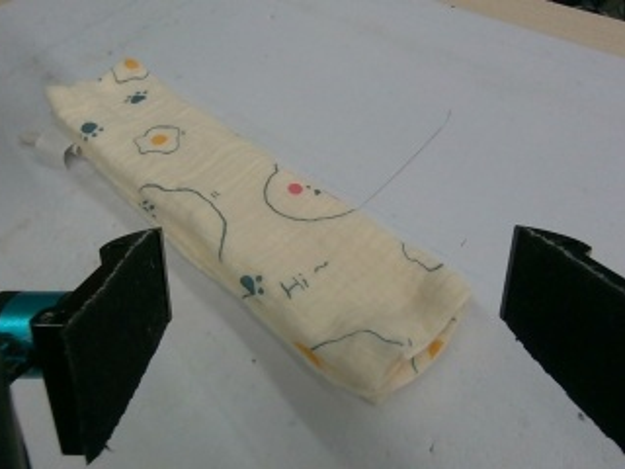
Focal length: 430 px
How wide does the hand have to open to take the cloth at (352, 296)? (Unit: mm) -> 69 mm
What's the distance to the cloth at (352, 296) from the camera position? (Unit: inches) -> 7.3 in
